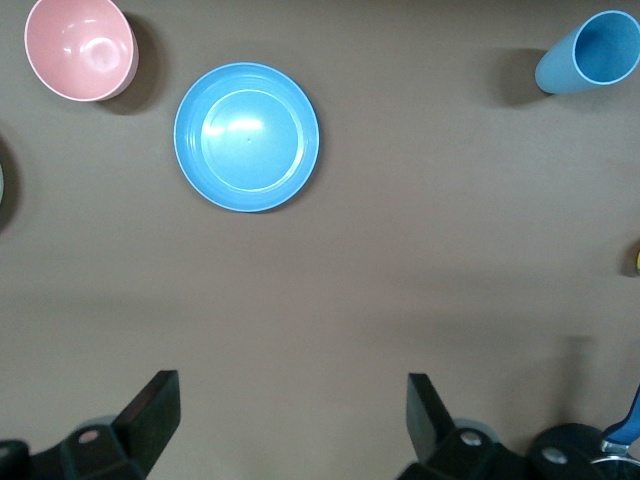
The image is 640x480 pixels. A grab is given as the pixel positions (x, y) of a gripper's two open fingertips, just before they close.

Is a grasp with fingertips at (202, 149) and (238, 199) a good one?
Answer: No

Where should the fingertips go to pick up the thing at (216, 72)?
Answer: [[222, 209], [241, 152]]

